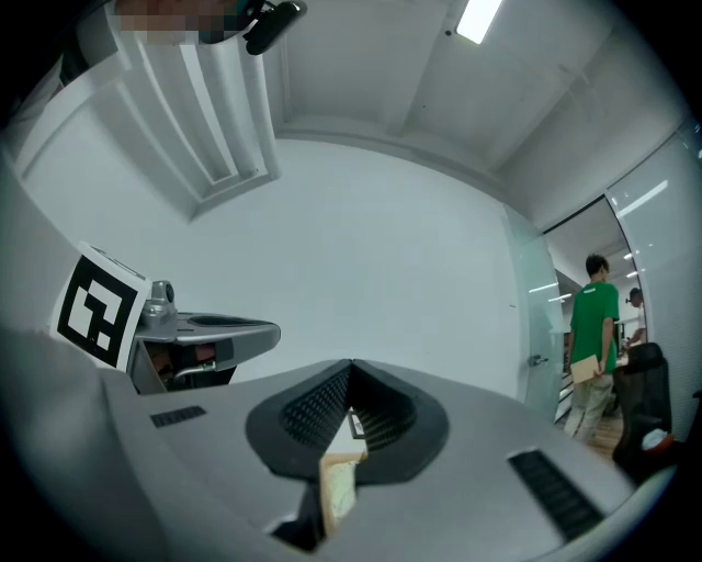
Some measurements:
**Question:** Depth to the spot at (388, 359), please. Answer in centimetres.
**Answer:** The spot at (388, 359) sits about 71.2 cm away.

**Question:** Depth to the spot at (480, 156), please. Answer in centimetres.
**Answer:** The spot at (480, 156) sits about 161.5 cm away.

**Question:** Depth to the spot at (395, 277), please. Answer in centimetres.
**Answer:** The spot at (395, 277) sits about 83.9 cm away.

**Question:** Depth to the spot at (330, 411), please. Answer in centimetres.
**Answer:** The spot at (330, 411) sits about 8.1 cm away.

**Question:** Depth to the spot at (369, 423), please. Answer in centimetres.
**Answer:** The spot at (369, 423) sits about 8.3 cm away.

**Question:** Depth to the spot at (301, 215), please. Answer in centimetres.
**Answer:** The spot at (301, 215) sits about 87.6 cm away.

